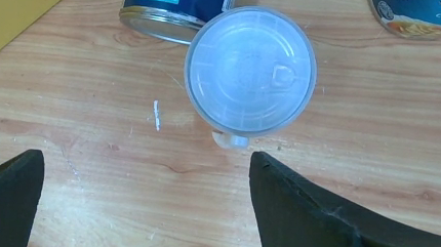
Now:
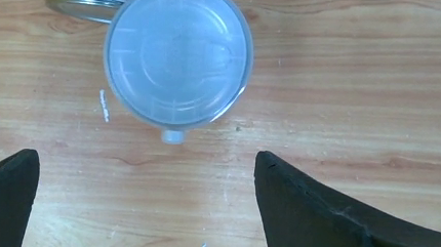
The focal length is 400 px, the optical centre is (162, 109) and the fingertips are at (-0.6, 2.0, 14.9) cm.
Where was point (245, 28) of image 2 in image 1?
[311, 53]
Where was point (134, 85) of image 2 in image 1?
[208, 94]
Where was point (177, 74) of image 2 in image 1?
[248, 88]
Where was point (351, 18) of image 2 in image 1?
[394, 56]
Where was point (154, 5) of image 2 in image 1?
[233, 27]
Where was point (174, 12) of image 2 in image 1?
[250, 35]
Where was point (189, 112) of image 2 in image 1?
[255, 121]
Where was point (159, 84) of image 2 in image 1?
[230, 95]
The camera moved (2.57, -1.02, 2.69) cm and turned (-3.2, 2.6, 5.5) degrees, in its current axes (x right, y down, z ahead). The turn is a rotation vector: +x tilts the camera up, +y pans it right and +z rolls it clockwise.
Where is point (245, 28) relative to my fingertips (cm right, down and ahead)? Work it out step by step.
In image 1: (311, 53)
Lens distortion: small
Corrected for the turn = (311, 53) rotated by (3.2, -2.6, -5.5) degrees = (285, 18)
Disparity in x = 285 - 245 = 40 px
Pixels from centre = 285 - 162 = 123 px
Depth = (focal length * move right - pixels from centre * move ahead) / disparity = (400 * 2.57 - 123 * 2.69) / 40 = (1028 - 330.87) / 40 = 697.13 / 40 = 17.4 cm
Right of the camera = (x - centre x) * depth / focal length = (245 - 162) * 17.4 / 400 = 3.6 cm
Down from the camera = (y - centre y) * depth / focal length = (28 - 109) * 17.4 / 400 = -3.5 cm
Offset = (right, down, depth) - fingertips = (3.6, -3.5, 17.4) - (-0.6, 2.0, 14.9) = (4.2, -5.5, 2.5) cm
Between the fingers? no
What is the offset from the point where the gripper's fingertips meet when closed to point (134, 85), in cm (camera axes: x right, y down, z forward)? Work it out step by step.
In image 1: (208, 94)
Lens distortion: small
Corrected for the turn = (208, 94) rotated by (3.2, -2.6, -5.5) degrees = (187, 68)
Disparity in x = 187 - 134 = 53 px
Pixels from centre = 187 - 162 = 25 px
Depth = (focal length * move right - pixels from centre * move ahead) / disparity = (400 * 2.57 - 25 * 2.69) / 53 = (1028 - 67.25) / 53 = 960.75 / 53 = 18.1 cm
Right of the camera = (x - centre x) * depth / focal length = (134 - 162) * 18.1 / 400 = -1.3 cm
Down from the camera = (y - centre y) * depth / focal length = (85 - 109) * 18.1 / 400 = -1.1 cm
Offset = (right, down, depth) - fingertips = (-1.3, -1.1, 18.1) - (-0.6, 2.0, 14.9) = (-0.7, -3.1, 3.2) cm
Between the fingers? no
